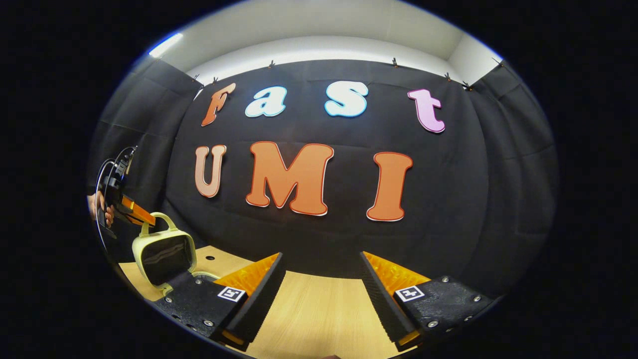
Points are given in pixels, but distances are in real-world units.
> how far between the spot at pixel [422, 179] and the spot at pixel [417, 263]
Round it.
Approx. 45 cm
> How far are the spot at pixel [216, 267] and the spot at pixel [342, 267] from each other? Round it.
Approx. 61 cm
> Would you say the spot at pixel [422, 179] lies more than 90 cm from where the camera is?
No
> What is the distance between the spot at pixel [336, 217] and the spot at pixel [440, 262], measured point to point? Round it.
Approx. 62 cm
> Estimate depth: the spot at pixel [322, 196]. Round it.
Approx. 60 cm
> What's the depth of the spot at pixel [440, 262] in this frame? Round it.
Approx. 53 cm
